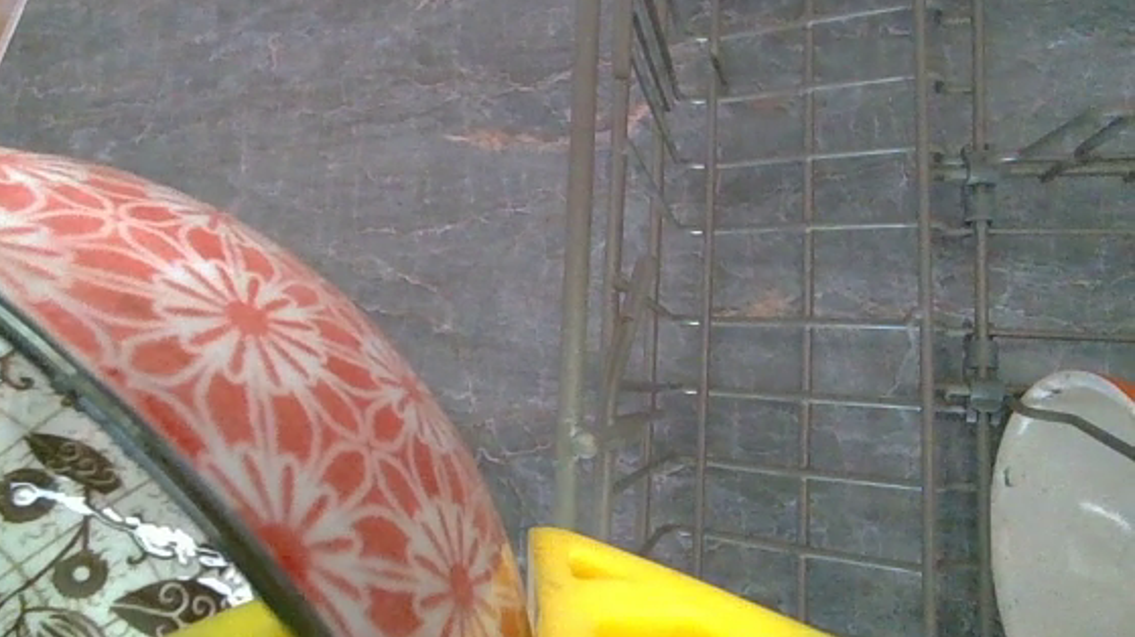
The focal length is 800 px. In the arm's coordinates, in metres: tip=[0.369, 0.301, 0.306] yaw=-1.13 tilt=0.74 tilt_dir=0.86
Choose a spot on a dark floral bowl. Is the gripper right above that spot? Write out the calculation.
Dark floral bowl: at (122, 427)
Where the gripper would land: (718, 471)
Gap right in the image ≈ -0.003 m
Gap up in the image ≈ 0.016 m
Image right, in the arm's axes = (cos(yaw), sin(yaw)) = (cos(-1.13), sin(-1.13)) = (0.427, -0.904)
Image up, in the arm's axes = (-sin(yaw), cos(yaw)) = (0.904, 0.427)
Move = gap right · image right + gap up · image up = -0.003 · (0.427, -0.904) + 0.016 · (0.904, 0.427) = (0.013, 0.010) m
Goal = tip + move = (0.369, 0.301) + (0.013, 0.010) = (0.382, 0.311) m
Length of the move = √(0.013² + 0.010²) = 0.016 m
Lined up (within 0.02 m)? 0.016 < 0.02, so yes
